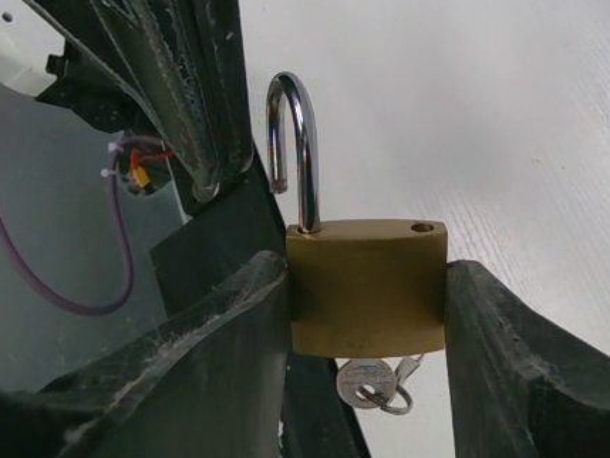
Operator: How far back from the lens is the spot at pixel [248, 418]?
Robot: 8.7cm.
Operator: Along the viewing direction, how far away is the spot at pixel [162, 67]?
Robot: 13.1cm.
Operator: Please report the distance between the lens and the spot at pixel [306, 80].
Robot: 51.1cm.
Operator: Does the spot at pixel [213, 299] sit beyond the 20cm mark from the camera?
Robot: No.
